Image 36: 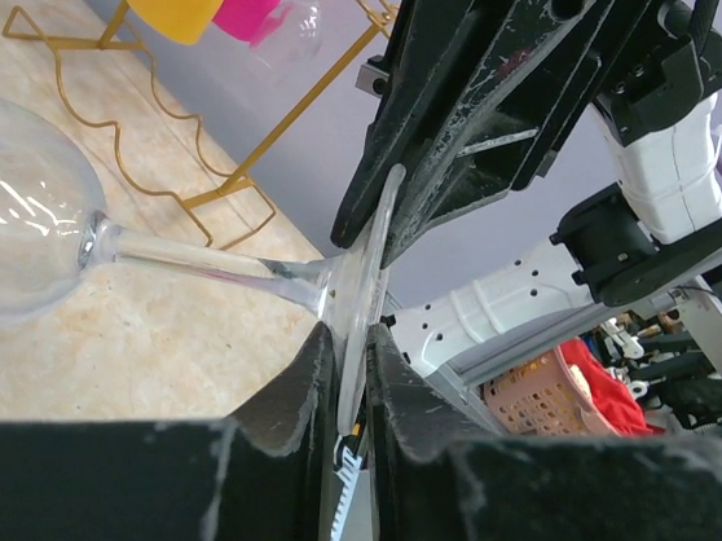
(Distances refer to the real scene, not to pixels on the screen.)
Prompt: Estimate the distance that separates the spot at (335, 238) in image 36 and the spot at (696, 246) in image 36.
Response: Roughly 41.7 cm.

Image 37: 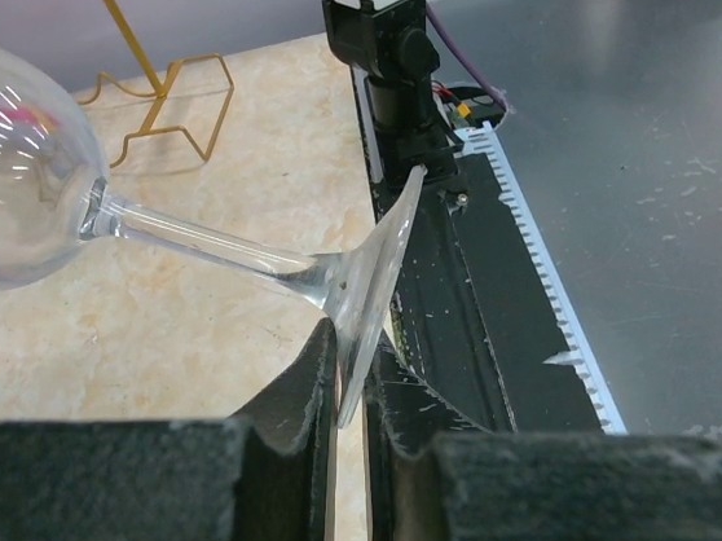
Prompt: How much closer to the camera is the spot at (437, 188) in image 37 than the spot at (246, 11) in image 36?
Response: 9.3 cm.

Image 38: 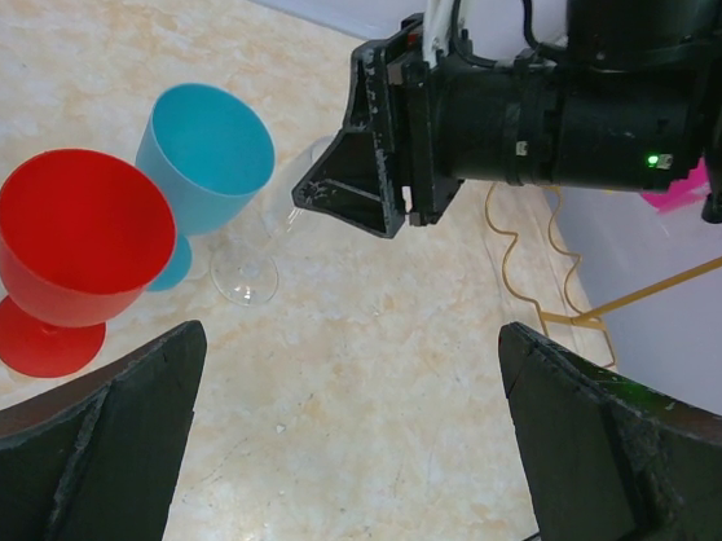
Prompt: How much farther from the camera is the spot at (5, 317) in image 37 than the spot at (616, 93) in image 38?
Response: 26.6 cm.

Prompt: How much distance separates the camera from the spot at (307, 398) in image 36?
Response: Roughly 8.9 cm.

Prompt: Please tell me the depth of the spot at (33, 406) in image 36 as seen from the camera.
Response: Roughly 38.4 cm.

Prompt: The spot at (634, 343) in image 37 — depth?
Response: Roughly 35.3 cm.

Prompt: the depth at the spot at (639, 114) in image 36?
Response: Roughly 26.0 cm.

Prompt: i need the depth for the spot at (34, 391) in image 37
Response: Roughly 42.0 cm.

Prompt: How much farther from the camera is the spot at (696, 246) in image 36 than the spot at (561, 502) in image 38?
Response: 31.9 cm.

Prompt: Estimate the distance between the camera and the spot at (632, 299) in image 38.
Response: Roughly 62.8 cm.

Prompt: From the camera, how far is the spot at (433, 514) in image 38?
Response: Roughly 49.0 cm.

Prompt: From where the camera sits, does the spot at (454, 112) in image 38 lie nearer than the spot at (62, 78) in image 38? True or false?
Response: True.

